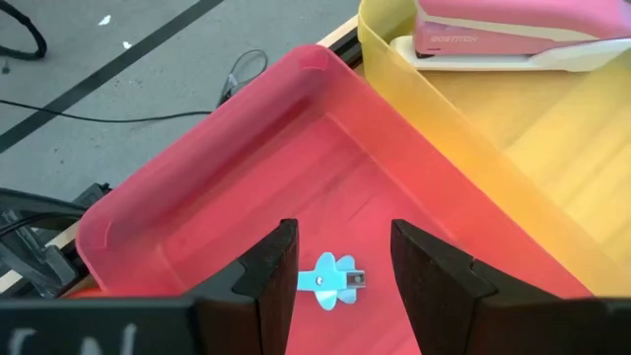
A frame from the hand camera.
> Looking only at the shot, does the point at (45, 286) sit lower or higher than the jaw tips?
Lower.
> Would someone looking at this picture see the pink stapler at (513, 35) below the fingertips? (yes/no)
No.
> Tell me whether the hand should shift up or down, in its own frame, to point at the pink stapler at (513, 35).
Up.
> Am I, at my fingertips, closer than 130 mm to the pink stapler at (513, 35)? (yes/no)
No.
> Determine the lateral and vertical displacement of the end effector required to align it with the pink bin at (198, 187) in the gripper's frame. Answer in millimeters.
98 mm left / 29 mm down.
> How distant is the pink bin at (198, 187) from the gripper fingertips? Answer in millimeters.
158 mm.
